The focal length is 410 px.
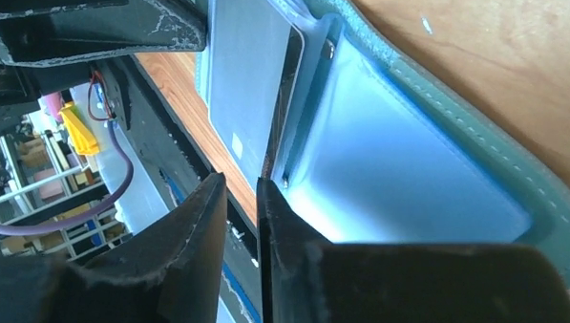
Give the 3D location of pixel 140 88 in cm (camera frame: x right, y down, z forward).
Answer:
(-12.2, -6.2, 33.5)

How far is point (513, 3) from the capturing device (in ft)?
0.256

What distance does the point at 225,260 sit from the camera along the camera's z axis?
31.6 centimetres

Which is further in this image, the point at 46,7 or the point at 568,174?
the point at 46,7

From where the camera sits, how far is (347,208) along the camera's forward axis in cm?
13.8

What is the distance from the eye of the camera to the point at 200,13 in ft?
0.549

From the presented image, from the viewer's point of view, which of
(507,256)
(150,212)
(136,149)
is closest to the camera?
(507,256)

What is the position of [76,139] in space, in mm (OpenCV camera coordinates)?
(-408, -44, 772)

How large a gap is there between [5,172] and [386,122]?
445.4cm

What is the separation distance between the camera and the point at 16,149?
145.70 inches

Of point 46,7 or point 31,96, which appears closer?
point 46,7

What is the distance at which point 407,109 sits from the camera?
104mm

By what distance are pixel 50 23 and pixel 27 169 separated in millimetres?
4247

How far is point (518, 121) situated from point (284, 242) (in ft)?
0.178

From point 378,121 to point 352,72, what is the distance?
0.015 m

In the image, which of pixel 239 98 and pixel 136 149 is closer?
pixel 239 98

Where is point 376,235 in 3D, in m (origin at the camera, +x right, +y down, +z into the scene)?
(0.028, 0.023, 0.132)

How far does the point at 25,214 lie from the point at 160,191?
393.4 centimetres

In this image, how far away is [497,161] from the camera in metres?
0.092

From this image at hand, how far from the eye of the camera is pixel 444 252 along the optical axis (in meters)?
0.036

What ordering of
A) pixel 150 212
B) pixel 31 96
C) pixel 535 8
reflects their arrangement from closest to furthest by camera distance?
pixel 535 8, pixel 31 96, pixel 150 212

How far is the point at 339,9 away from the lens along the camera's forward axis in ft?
0.361

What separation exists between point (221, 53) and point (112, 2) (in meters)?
0.046
